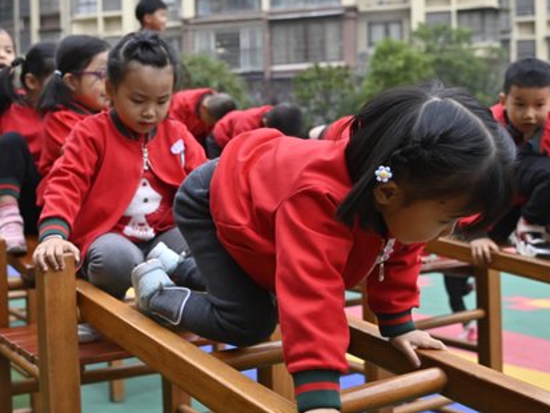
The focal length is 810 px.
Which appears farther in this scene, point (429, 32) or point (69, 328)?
point (429, 32)

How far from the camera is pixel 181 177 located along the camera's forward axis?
2.44 metres

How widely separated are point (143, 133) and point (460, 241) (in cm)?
126

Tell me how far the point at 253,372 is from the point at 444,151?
345 centimetres

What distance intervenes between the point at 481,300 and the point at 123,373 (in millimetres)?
1538

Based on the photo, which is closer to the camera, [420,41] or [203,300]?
[203,300]

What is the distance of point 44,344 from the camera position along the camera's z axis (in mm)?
1756

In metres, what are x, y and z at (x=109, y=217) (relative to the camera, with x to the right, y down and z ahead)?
(-0.46, 0.03, 2.26)

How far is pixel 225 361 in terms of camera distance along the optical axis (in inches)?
65.3

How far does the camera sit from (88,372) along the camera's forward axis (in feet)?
6.54

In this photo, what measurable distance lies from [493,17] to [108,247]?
74.7 feet

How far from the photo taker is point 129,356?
1827 millimetres

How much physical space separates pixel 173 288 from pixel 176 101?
125 inches

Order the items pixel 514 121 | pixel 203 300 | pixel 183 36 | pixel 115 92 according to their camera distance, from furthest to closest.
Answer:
pixel 183 36 → pixel 514 121 → pixel 115 92 → pixel 203 300

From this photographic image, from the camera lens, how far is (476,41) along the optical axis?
910 inches

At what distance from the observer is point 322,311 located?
1323mm

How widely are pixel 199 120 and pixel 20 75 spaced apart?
176cm

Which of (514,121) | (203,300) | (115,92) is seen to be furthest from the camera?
(514,121)

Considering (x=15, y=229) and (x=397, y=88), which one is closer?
(x=397, y=88)

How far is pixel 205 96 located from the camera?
483cm

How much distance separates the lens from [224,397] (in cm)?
136

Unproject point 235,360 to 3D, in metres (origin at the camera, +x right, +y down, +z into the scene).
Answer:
(-0.08, 0.31, 1.67)

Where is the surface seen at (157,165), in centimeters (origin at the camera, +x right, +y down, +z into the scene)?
(-34, -12, 237)
